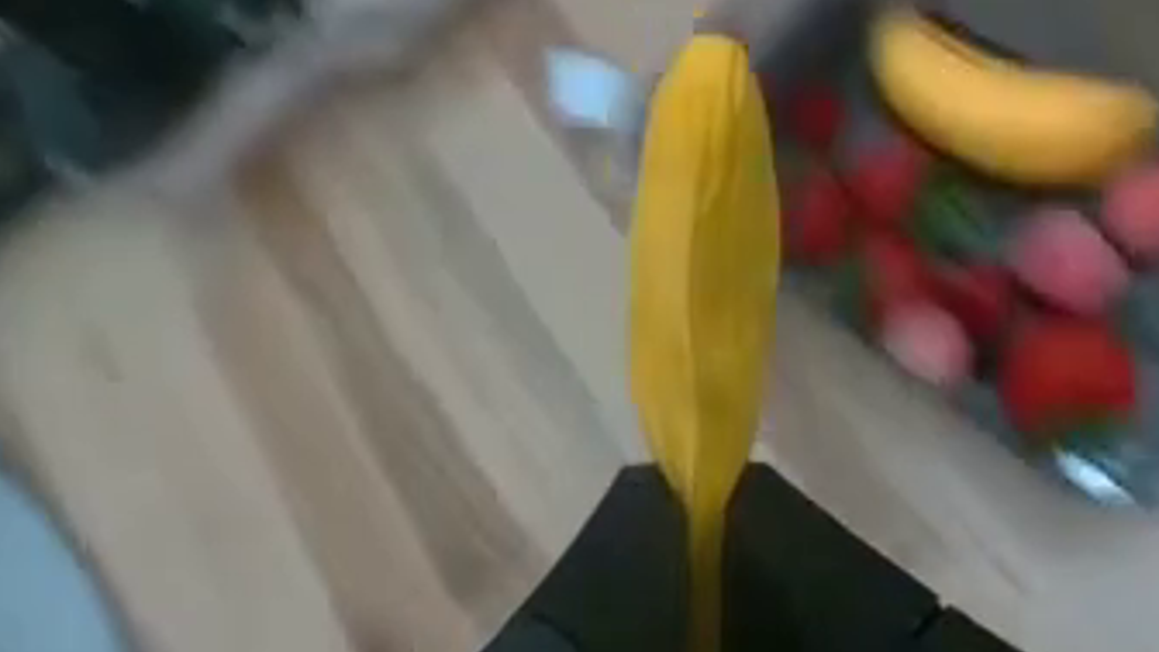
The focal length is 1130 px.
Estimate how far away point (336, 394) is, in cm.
46.3
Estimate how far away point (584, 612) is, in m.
0.073
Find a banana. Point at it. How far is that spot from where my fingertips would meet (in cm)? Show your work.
Where the fingertips would meet: at (696, 507), depth ≈ 10.9 cm
Banana: at (1005, 98), depth ≈ 37.3 cm
Forward = object depth − fingertip depth = 37.3 − 10.9 = 26.4 cm
Right of the fingertips ≈ 12.9 cm
Down from the fingertips ≈ -9.1 cm
Distance = √(forward² + right² + down²) = √(26.4² + 12.9² + (-9.1)²) = 30.8 cm
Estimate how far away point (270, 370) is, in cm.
47.7
